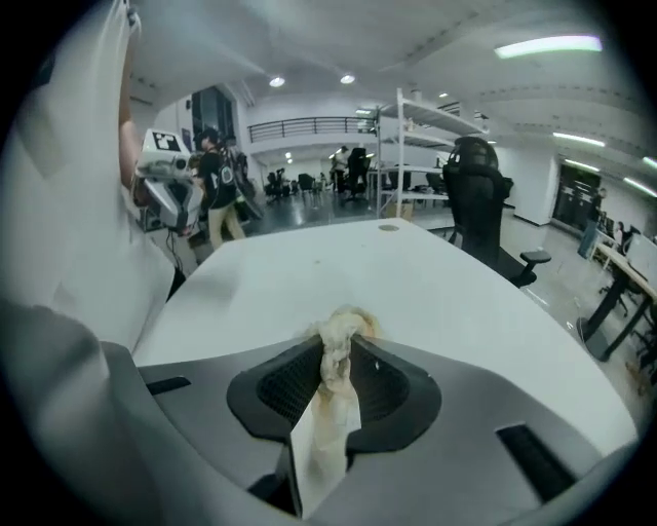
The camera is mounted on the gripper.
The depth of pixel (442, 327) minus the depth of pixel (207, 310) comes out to -0.048 m.
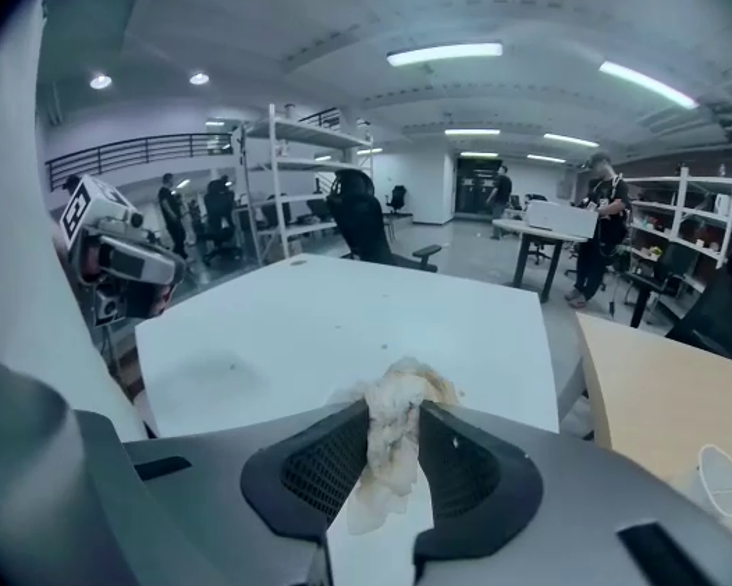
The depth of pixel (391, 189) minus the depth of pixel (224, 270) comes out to 3.785 m.
